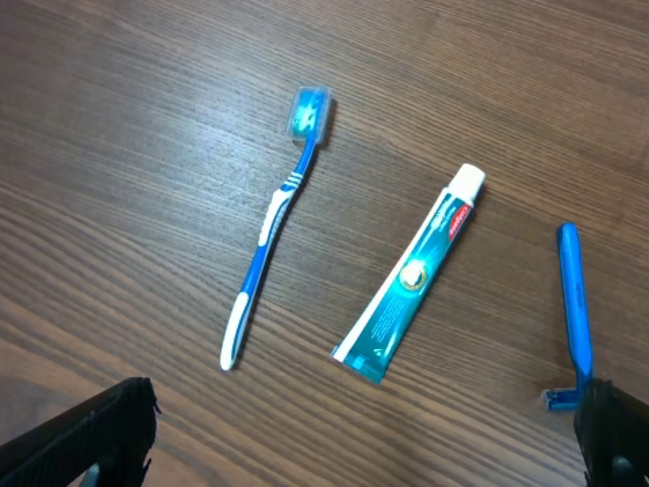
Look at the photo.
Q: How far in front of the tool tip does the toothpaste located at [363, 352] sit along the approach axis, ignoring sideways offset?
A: About 142 millimetres, forward only.
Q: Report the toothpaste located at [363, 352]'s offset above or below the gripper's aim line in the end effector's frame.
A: You'd move 105 millimetres down.
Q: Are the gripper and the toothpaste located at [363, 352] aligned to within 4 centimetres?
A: no
